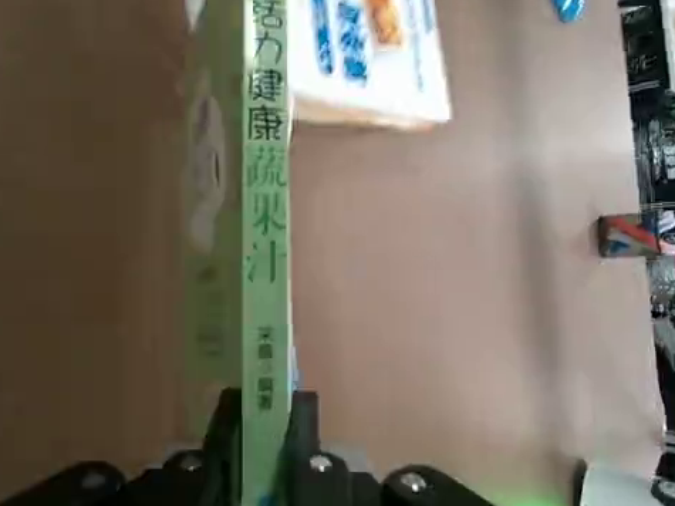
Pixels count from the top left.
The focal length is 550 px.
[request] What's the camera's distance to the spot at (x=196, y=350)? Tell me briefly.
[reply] The z-distance from the camera to the spot at (x=196, y=350) is 214 millimetres.
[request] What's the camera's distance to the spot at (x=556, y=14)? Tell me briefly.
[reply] The z-distance from the camera to the spot at (x=556, y=14) is 935 millimetres.
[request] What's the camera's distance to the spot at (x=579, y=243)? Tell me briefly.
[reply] The z-distance from the camera to the spot at (x=579, y=243) is 938 millimetres.
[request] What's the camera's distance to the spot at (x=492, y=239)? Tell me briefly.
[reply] The z-distance from the camera to the spot at (x=492, y=239) is 660 millimetres.
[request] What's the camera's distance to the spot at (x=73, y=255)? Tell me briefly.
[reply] The z-distance from the camera to the spot at (x=73, y=255) is 263 millimetres.
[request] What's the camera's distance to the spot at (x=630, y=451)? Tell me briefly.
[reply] The z-distance from the camera to the spot at (x=630, y=451) is 1119 millimetres.
